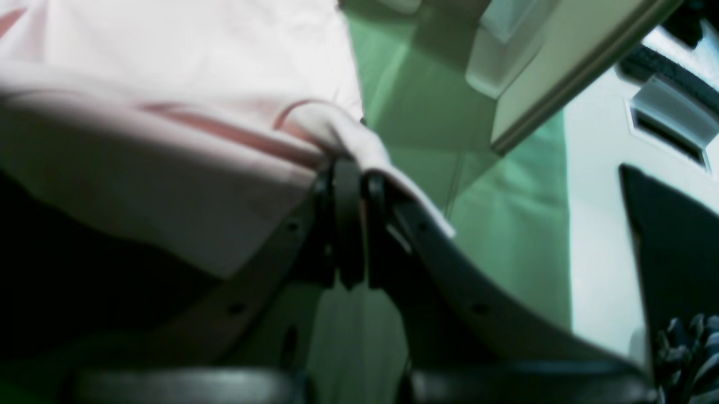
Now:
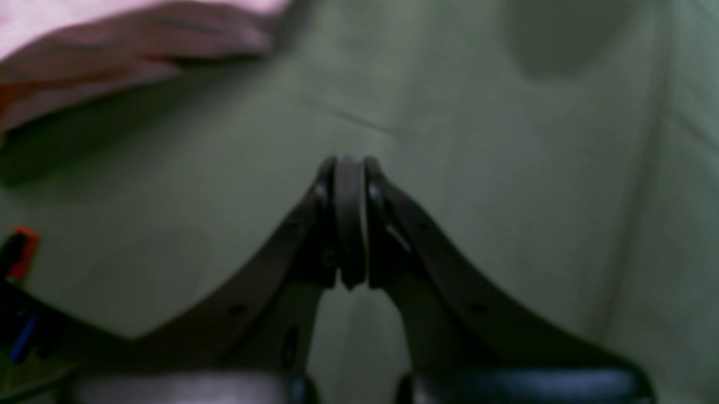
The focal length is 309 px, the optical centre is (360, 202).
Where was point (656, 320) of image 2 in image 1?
out of view
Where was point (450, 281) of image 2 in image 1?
on the gripper
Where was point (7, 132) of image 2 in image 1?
out of view
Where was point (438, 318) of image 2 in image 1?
on the gripper
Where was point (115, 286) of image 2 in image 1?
out of view
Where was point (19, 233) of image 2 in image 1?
out of view
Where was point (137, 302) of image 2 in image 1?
out of view
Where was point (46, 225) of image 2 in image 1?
out of view
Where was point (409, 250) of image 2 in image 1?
on the gripper
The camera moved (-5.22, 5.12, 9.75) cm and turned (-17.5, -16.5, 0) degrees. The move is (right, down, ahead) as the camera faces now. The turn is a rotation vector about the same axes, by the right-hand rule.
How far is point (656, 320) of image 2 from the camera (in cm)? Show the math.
Match in image 1: out of view, so can't triangulate
Depth ≈ 18.6 cm
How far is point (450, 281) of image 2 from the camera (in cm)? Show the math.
Match in image 1: it moves with the camera, so can't triangulate
Depth ≈ 6.5 cm
